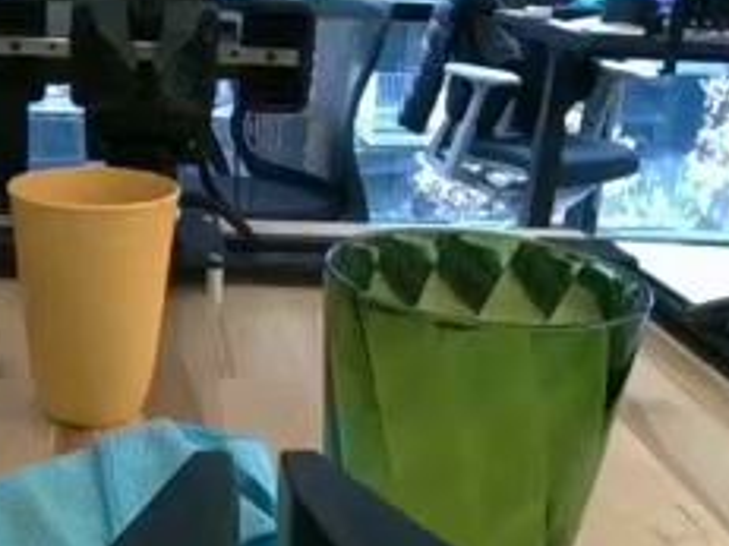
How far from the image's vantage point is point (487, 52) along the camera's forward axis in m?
3.565

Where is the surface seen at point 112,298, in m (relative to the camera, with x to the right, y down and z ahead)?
(-0.124, 0.012, 0.491)

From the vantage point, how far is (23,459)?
0.477 meters

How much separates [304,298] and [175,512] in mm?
663

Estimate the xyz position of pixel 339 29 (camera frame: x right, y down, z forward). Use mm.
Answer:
(-86, -682, 2968)

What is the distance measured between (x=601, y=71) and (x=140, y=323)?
8.928 feet

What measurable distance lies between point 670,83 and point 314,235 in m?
3.350

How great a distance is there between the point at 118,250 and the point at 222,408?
0.122 m

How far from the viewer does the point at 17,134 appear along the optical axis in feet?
3.544

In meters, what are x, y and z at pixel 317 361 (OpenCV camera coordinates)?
(-0.032, 0.055, 0.641)

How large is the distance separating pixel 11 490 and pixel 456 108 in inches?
132.00

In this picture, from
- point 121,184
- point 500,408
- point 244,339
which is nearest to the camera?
point 500,408

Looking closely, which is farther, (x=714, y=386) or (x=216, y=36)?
(x=714, y=386)

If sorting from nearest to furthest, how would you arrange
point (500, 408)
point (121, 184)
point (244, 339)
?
point (500, 408) < point (121, 184) < point (244, 339)

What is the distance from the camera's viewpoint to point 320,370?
0.625 metres

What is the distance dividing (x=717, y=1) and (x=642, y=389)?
6.557ft

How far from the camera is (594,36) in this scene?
2.538m

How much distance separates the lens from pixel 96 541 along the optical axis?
394mm

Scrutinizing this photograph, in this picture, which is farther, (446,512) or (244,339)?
(244,339)

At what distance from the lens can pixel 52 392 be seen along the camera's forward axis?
1.683 ft

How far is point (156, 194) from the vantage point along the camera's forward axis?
531 mm

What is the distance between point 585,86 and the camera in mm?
3056
